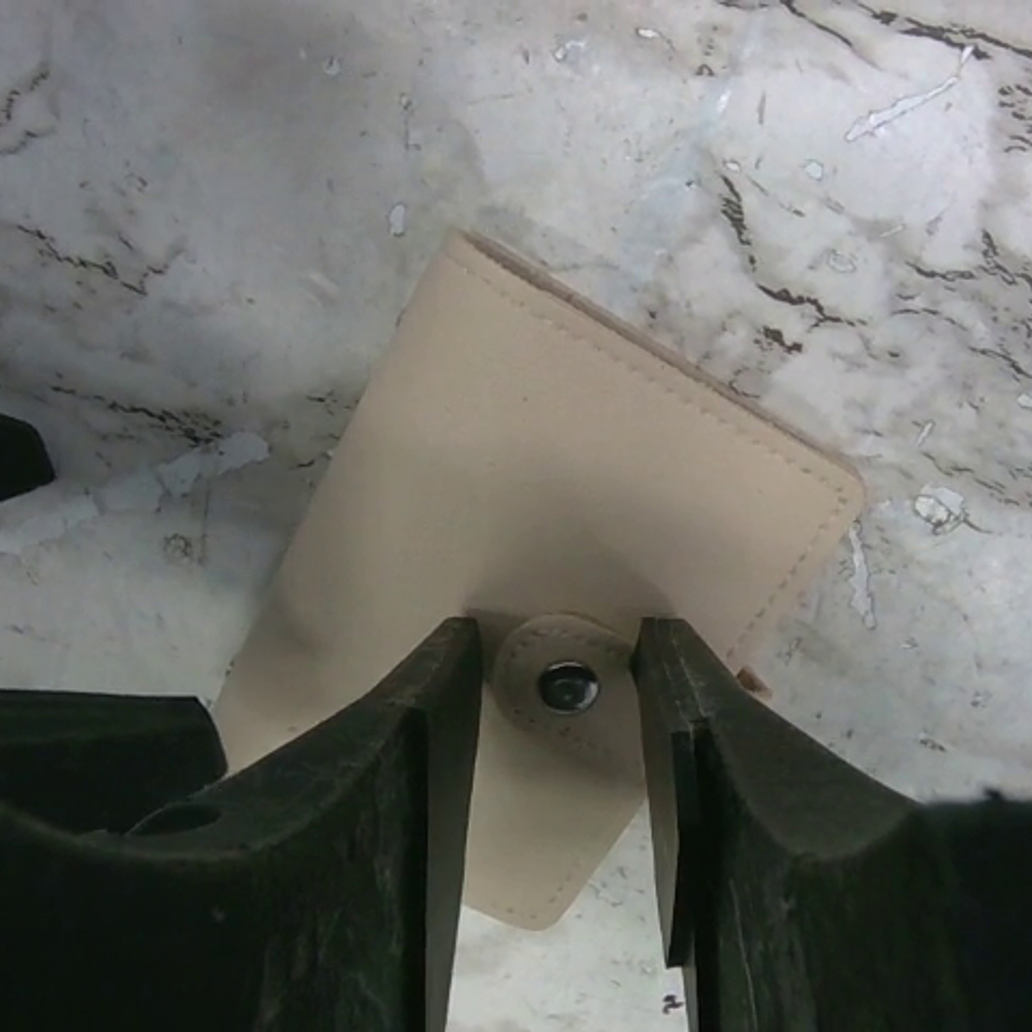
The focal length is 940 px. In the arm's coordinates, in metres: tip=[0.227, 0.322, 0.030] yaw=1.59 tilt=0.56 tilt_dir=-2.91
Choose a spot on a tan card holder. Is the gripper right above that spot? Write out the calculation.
Tan card holder: at (557, 495)
Where the gripper would land: (567, 629)
Offset right in the image ≈ -0.002 m
Offset up in the image ≈ 0.022 m
Image right, in the arm's axes = (cos(yaw), sin(yaw)) = (cos(1.59), sin(1.59)) = (-0.019, 1.000)
Image up, in the arm's axes = (-sin(yaw), cos(yaw)) = (-1.000, -0.019)
Move = offset right × image right + offset up × image up = -0.002 × (-0.019, 1.000) + 0.022 × (-1.000, -0.019) = (-0.022, -0.002) m
Goal = tip + move = (0.227, 0.322) + (-0.022, -0.002) = (0.205, 0.320) m
Length of the move = √((-0.022)² + (-0.002)²) = 0.022 m
Lined up (within 0.02 m)? 0.022 ≥ 0.02, so no
